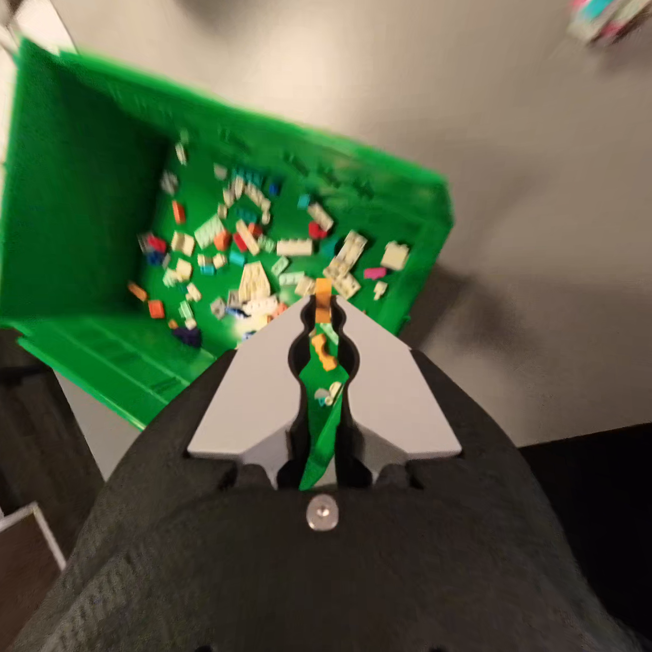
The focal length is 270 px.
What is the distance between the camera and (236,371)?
0.285 ft

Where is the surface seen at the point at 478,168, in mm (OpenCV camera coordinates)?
(111, -114, 198)

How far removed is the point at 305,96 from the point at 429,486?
0.282m

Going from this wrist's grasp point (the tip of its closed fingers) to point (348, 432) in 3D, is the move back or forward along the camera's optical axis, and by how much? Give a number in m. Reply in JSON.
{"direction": "back", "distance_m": 0.079}

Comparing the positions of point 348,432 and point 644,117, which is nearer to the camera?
point 348,432

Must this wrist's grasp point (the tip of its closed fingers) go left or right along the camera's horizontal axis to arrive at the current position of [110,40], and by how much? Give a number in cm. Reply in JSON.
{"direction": "left", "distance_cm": 21.4}

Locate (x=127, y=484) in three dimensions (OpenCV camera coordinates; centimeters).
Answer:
(-4.2, 3.3, 5.8)

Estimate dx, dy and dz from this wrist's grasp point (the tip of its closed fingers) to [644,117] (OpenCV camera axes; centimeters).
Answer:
(19.6, -11.4, 1.7)

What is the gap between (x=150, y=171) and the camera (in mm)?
266

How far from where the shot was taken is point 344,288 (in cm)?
23.2

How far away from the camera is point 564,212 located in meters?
0.188

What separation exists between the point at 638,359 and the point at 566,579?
0.225 metres

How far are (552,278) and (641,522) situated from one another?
0.261 metres

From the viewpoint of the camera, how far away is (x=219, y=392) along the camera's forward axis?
0.079 metres

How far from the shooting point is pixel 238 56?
23.7 centimetres

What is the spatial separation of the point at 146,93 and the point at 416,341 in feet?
0.815

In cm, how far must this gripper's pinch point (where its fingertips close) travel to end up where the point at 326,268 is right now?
8.6

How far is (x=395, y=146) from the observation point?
0.212 metres

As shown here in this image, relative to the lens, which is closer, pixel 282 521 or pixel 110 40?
pixel 282 521

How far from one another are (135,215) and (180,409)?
11.16 inches

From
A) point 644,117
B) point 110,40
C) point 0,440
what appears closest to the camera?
point 644,117

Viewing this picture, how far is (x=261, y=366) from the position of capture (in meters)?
0.089

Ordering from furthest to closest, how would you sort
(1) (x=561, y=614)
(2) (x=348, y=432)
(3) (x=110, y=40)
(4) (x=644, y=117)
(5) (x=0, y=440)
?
(5) (x=0, y=440) > (3) (x=110, y=40) > (4) (x=644, y=117) > (2) (x=348, y=432) > (1) (x=561, y=614)

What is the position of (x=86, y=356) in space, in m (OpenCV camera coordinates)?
(-0.197, 0.025, 0.224)

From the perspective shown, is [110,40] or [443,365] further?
[110,40]

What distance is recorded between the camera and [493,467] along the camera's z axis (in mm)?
61

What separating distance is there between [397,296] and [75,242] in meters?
0.281
